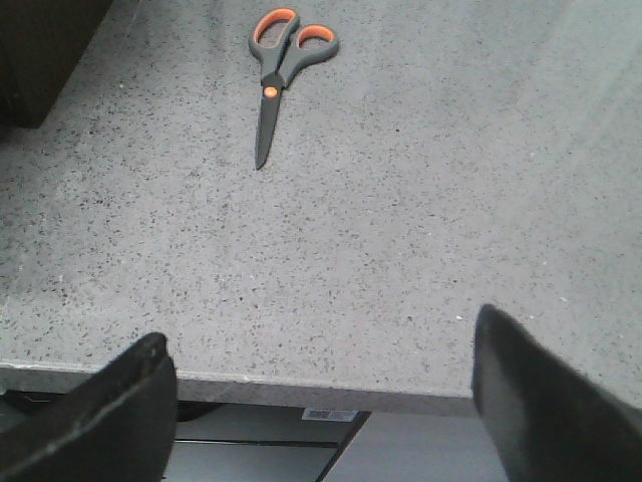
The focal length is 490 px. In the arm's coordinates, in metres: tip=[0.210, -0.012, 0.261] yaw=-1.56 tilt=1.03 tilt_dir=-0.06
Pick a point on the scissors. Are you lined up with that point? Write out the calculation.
Scissors: at (282, 62)
Going straight down, the gripper lands: below the image
Error right in the image ~ -0.019 m
Error up in the image ~ 0.332 m
Image right, in the arm's axes = (cos(yaw), sin(yaw)) = (cos(-1.56), sin(-1.56)) = (0.011, -1.000)
Image up, in the arm's axes = (-sin(yaw), cos(yaw)) = (1.000, 0.011)
Move = error right * image right + error up * image up = -0.019 * (0.011, -1.000) + 0.332 * (1.000, 0.011) = (0.332, 0.023) m
New position = tip + move = (0.210, -0.012) + (0.332, 0.023) = (0.542, 0.011) m
Length of the move = sqrt(0.332**2 + 0.023**2) = 0.333 m
Lined up (within 0.02 m)? 0.333 >= 0.02, so no
